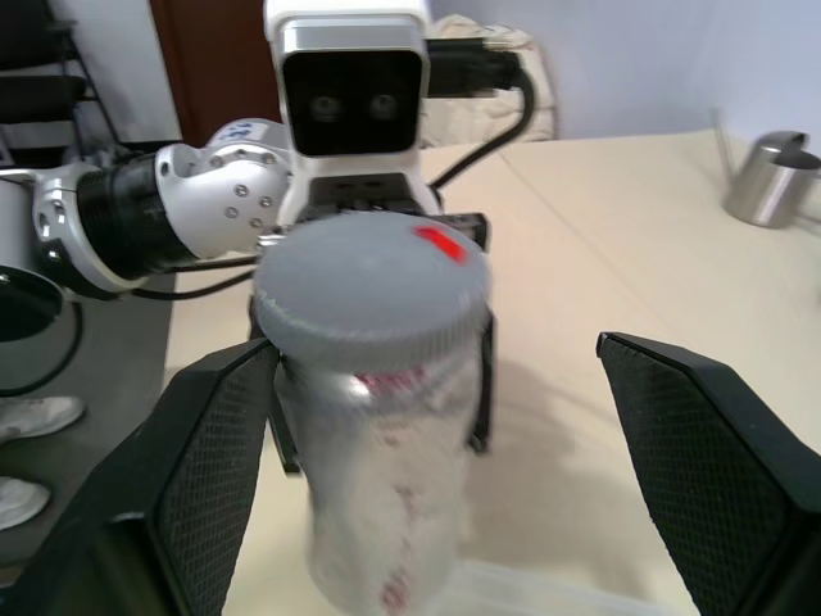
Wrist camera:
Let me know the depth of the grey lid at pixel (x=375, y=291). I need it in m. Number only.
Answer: 0.101
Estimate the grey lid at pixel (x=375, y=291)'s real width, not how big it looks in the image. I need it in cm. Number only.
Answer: 4.7
